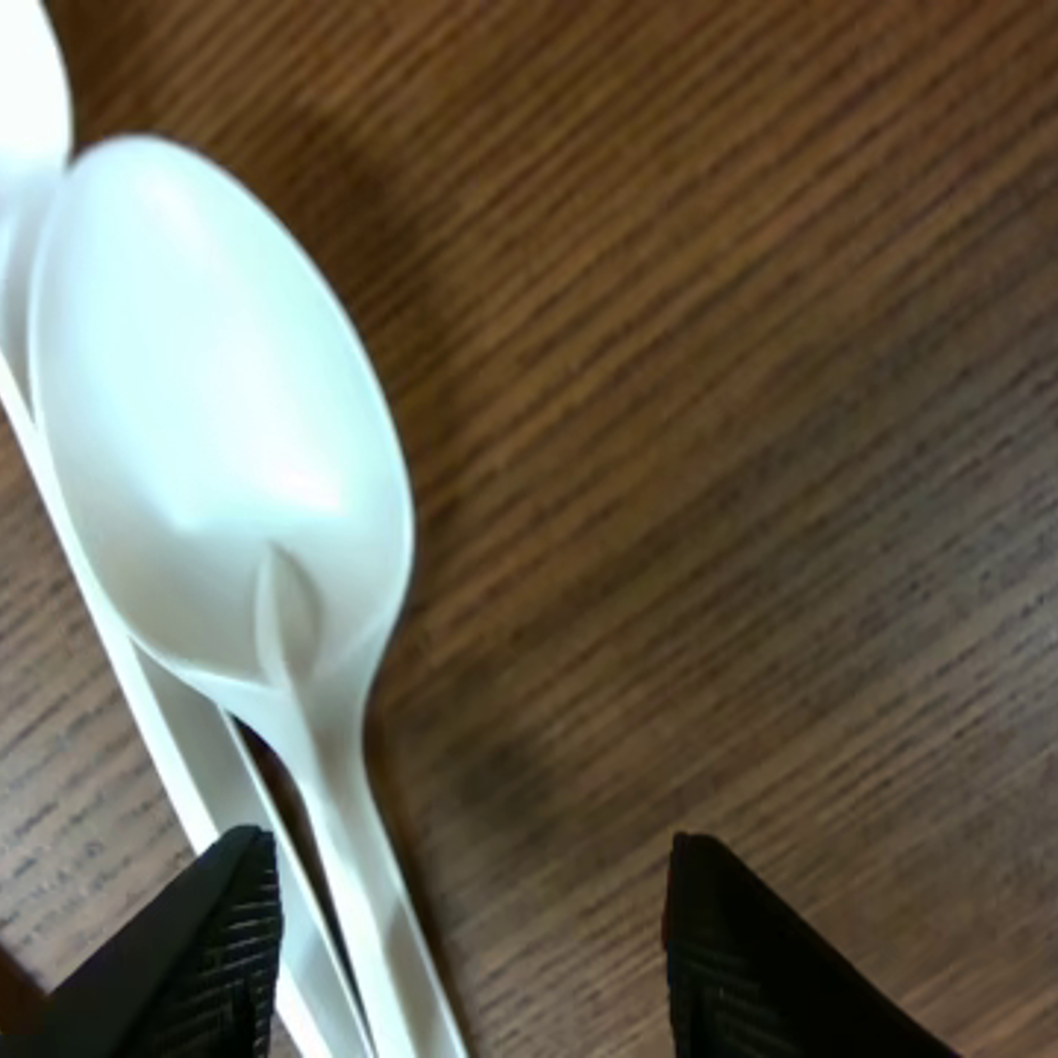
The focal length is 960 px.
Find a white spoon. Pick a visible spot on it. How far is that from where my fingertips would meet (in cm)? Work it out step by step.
Where the fingertips would meet: at (468, 875), depth ≈ 9.5 cm
White spoon: at (216, 421), depth ≈ 9.9 cm
Ahead = object depth - fingertip depth = 9.9 - 9.5 = 0.4 cm
Right of the fingertips ≈ -2.6 cm
Down from the fingertips ≈ -4.6 cm
Total distance = √(ahead² + right² + down²) = √(0.4² + (-2.6)² + (-4.6)²) = 5.3 cm
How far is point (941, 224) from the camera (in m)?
0.11
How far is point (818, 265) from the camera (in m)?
0.11
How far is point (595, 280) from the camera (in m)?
0.11
